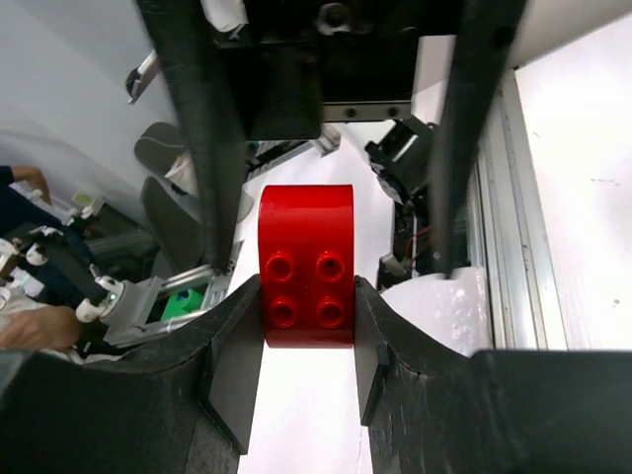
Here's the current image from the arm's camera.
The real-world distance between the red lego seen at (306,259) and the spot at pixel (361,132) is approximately 35.4cm.
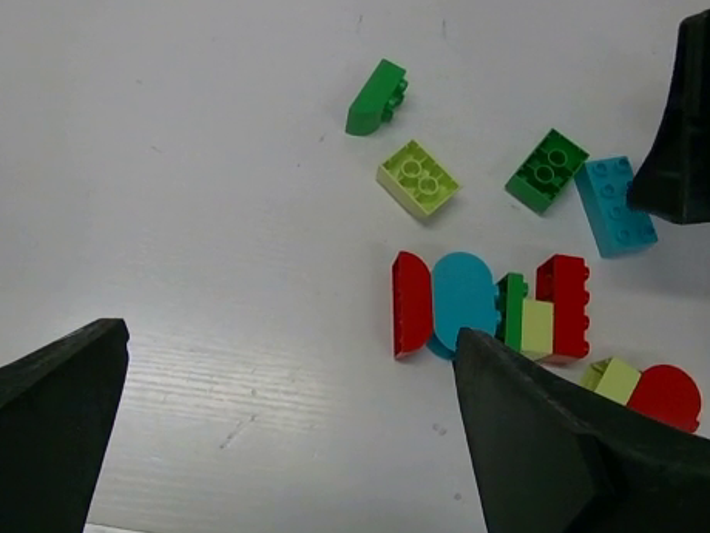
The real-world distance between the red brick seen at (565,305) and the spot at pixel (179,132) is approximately 28.2cm.
